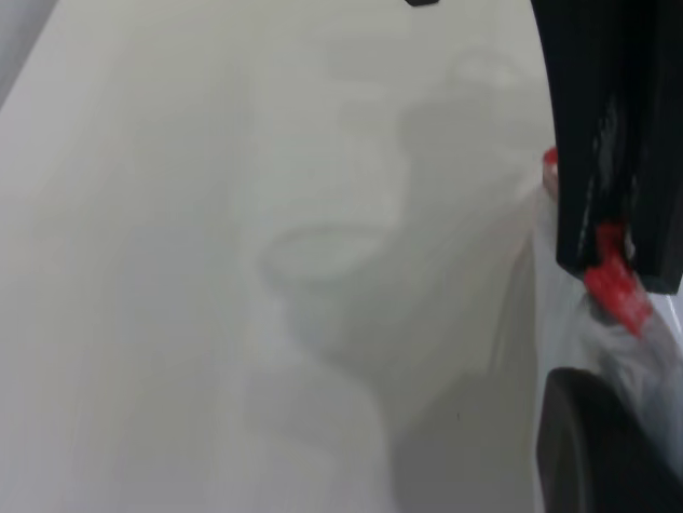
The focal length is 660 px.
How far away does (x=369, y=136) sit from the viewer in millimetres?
410

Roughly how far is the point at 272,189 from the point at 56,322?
0.446 feet

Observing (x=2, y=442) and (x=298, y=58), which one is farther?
(x=298, y=58)

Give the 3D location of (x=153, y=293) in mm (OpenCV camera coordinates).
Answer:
(-99, 20, 353)

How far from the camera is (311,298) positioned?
1.130 feet

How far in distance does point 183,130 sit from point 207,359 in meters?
0.161

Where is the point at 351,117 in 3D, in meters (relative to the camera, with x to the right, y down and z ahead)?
(0.006, -0.088, 0.420)

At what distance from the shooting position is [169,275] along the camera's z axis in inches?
14.11

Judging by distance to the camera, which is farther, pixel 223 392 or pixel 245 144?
pixel 245 144

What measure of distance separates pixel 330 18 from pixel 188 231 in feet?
0.665

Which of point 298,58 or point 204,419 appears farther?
point 298,58

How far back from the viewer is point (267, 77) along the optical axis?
17.48 inches

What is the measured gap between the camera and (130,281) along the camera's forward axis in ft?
1.171

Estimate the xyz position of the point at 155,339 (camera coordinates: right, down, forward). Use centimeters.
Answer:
(-9.4, 4.2, 33.8)

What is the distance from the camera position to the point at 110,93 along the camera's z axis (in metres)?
0.436

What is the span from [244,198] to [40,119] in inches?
5.82

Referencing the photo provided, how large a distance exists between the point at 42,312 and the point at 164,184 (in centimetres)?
9.9

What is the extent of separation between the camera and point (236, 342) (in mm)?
334

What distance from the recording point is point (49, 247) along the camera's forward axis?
1.212ft

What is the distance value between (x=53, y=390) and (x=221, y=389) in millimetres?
81

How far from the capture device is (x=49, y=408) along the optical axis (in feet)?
1.043
